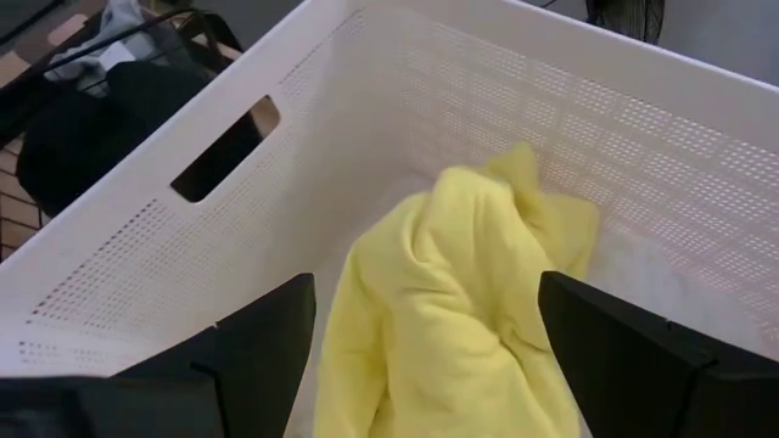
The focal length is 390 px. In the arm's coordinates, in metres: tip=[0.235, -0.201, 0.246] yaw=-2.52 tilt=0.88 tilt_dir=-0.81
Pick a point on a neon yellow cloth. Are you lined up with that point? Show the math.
Neon yellow cloth: at (444, 303)
Spot straight below the gripper: (454, 355)
Error right in the picture ≈ -0.003 m
Error up in the picture ≈ 0.025 m
Picture right, in the arm's axes = (cos(yaw), sin(yaw)) = (cos(-2.52), sin(-2.52)) = (-0.813, -0.582)
Picture up, in the arm's axes = (-sin(yaw), cos(yaw)) = (0.582, -0.813)
Move = error right × picture right + error up × picture up = -0.003 × (-0.813, -0.582) + 0.025 × (0.582, -0.813) = (0.017, -0.019) m
New position = tip + move = (0.235, -0.201) + (0.017, -0.019) = (0.252, -0.220) m
Distance to move = √(0.017² + (-0.019)²) = 0.025 m
Lined up (within 0.02 m)? 0.025 ≥ 0.02, so no
